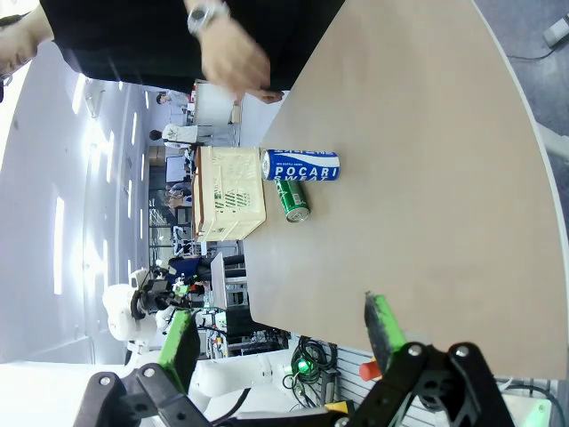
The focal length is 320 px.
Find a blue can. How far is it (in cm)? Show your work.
Location: (300, 166)
Endpoints: (262, 164), (339, 166)
Span in pixels = sqrt((339 - 262)^2 + (166 - 164)^2) = 77 px
Physical span ≈ 13.5 cm
Distance = focal length * physical span / span in pixels = 320 * 13.5 / 77 = 56.1 cm
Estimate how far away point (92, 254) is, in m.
4.19
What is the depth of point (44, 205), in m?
2.82
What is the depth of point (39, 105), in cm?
261.4
